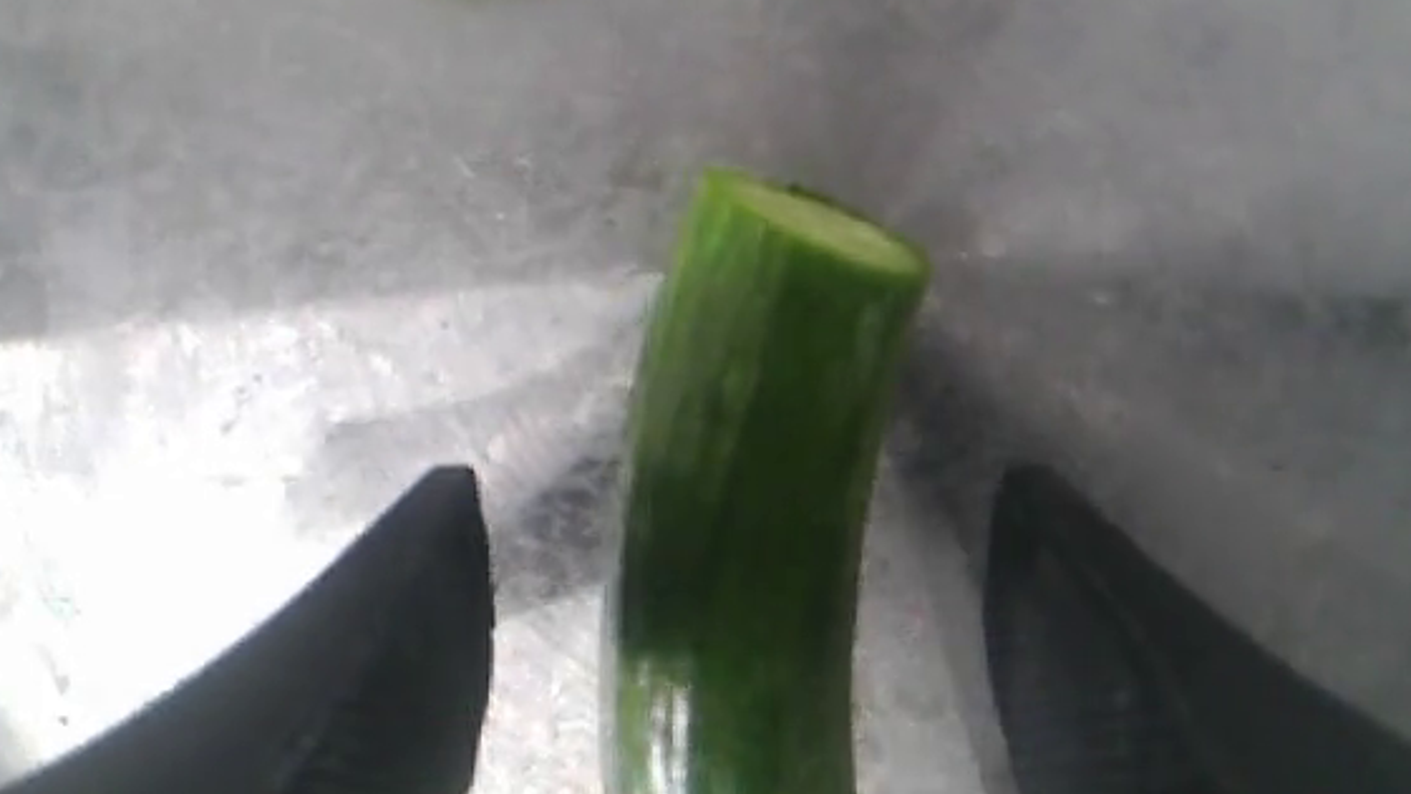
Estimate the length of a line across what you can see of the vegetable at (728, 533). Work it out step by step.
True size ≈ 2.3 cm
Edge pixels: (621, 522), (859, 548)
Apparent size = √((859 − 621)² + (548 − 522)²) = 239 px
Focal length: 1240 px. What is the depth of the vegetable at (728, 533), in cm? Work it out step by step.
Depth = focal length × true size ÷ apparent size = 1240 × 2.3 ÷ 239 = 11.9 cm
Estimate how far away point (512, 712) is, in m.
0.13
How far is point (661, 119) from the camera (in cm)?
13.4
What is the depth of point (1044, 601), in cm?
9.8
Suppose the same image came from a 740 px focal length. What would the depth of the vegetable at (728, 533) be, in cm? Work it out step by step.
Depth = focal length × true size ÷ apparent size = 740 × 2.3 ÷ 239 = 7.1 cm
